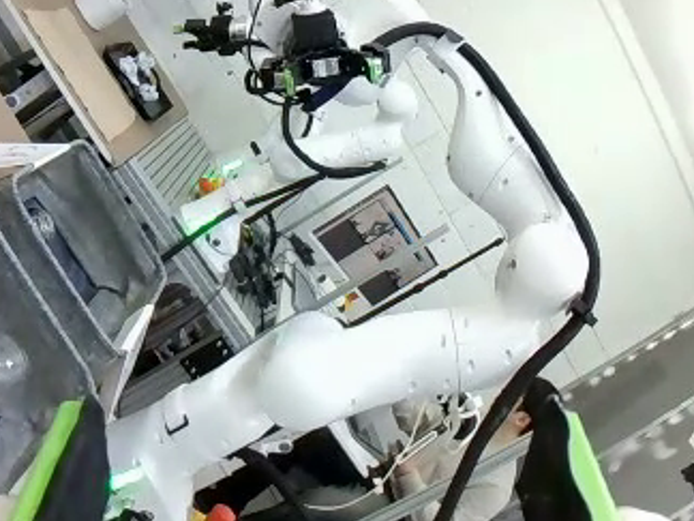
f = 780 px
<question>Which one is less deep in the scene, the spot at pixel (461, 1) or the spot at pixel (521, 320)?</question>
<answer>spot at pixel (521, 320)</answer>
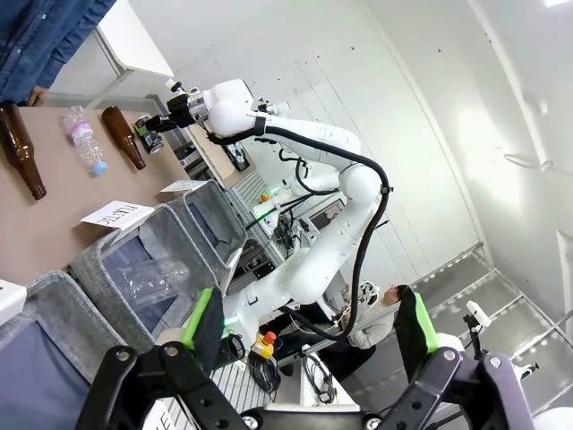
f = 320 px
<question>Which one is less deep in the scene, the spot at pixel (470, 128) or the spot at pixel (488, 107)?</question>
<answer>spot at pixel (488, 107)</answer>
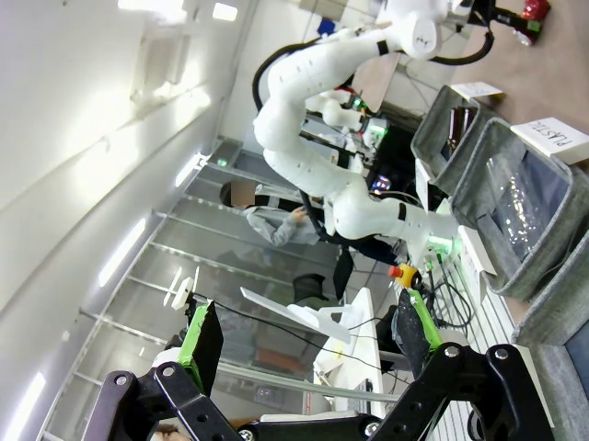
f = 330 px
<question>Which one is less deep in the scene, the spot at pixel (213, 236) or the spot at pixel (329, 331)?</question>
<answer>spot at pixel (329, 331)</answer>
